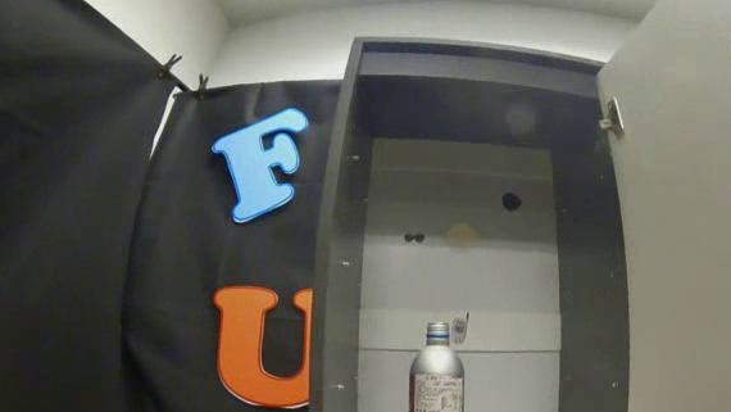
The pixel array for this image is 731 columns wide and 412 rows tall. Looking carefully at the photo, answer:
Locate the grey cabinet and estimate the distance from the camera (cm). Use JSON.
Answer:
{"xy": [334, 285], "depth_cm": 42.3}

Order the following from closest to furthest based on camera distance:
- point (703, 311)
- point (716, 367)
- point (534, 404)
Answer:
point (716, 367)
point (703, 311)
point (534, 404)

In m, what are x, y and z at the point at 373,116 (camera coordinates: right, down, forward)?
(0.009, -0.172, 0.677)

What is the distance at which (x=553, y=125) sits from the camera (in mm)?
614

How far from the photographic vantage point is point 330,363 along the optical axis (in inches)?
14.95

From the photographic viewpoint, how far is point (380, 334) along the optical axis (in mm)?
604

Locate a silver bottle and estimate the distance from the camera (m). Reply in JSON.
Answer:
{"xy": [435, 401], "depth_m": 0.360}

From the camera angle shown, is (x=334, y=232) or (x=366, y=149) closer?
(x=334, y=232)

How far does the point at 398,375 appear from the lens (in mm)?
574

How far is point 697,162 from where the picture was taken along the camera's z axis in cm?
27.4

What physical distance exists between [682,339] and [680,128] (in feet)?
0.743

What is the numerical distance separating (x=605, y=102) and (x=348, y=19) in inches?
72.22

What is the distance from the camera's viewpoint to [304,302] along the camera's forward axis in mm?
826

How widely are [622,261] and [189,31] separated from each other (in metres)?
2.161

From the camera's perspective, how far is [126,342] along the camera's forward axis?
796mm

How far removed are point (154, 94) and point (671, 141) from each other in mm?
1180

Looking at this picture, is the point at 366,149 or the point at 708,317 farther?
the point at 366,149

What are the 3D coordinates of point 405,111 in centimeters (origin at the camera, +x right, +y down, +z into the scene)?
(5.9, -17.6, 64.9)

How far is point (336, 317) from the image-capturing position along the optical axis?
43.0 centimetres
